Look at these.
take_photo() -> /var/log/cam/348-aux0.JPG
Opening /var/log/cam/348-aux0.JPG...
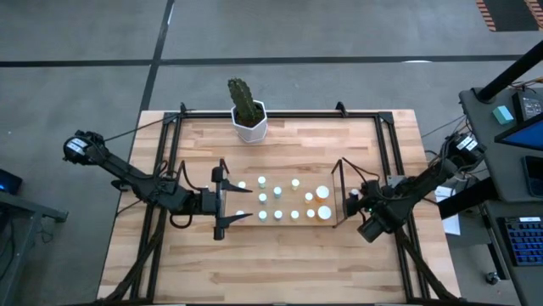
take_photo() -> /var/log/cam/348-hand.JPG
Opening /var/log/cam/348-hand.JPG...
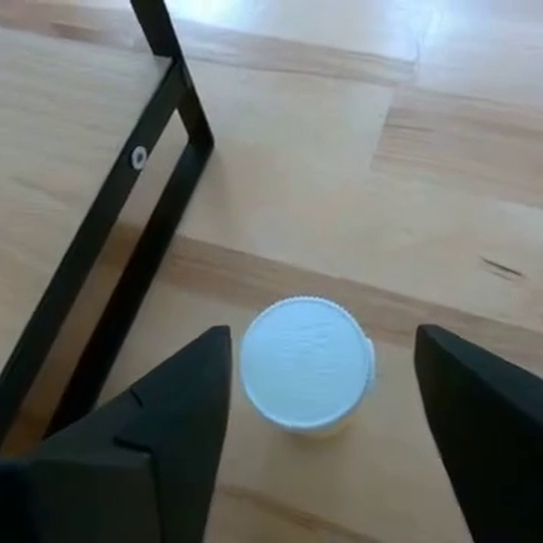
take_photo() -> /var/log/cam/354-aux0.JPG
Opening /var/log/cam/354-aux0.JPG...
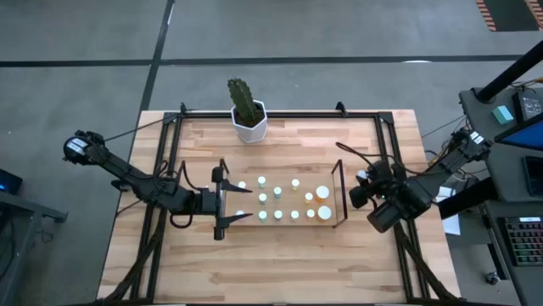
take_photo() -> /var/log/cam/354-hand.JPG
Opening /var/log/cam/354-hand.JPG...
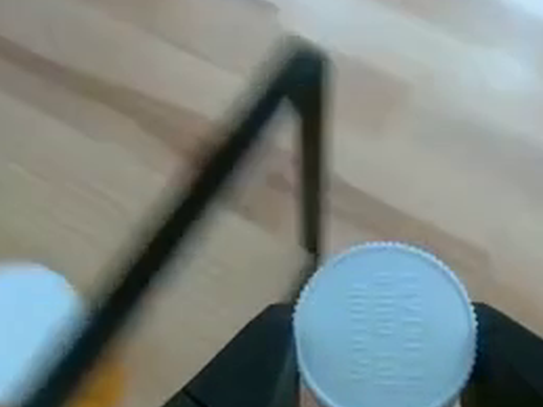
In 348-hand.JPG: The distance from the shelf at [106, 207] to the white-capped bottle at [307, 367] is 8.0 cm.
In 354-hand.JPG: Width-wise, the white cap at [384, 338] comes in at 2.7 cm.
